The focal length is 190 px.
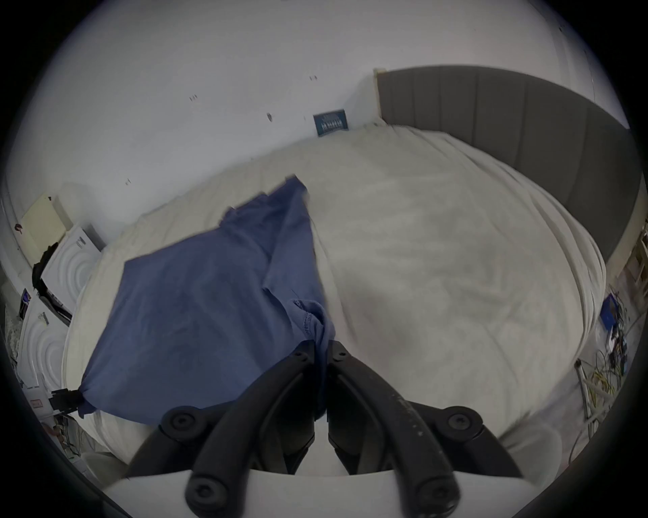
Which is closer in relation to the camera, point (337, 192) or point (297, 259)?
point (297, 259)

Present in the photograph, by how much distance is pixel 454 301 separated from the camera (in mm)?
188

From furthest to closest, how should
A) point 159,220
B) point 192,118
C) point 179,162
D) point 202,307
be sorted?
point 179,162, point 192,118, point 159,220, point 202,307

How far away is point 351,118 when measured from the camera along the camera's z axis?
878 millimetres

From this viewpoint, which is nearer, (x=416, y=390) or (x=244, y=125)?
(x=416, y=390)

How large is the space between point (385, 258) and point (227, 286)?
23.0cm

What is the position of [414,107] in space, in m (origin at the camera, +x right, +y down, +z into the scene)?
(0.352, -0.591, 0.533)

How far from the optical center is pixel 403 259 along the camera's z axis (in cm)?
24.3

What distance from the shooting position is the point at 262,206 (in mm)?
360

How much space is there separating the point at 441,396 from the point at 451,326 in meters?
0.08

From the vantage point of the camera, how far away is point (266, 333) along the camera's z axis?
0.20 meters

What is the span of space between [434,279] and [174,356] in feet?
1.23

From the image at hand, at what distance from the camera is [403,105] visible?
23.23 inches

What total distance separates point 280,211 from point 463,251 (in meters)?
0.31

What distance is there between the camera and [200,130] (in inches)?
27.89

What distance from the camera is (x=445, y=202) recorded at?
0.29 metres

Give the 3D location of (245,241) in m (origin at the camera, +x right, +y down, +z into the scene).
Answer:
(-0.134, -0.031, 0.309)

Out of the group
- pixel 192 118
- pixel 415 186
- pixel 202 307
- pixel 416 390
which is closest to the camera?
pixel 416 390

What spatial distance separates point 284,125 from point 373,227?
2.937ft

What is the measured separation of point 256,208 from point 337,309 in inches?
10.39

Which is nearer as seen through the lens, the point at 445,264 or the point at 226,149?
the point at 445,264

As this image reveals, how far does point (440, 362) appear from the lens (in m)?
0.15

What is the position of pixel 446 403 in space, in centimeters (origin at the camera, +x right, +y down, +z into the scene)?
(11.7, 13.8, 12.4)
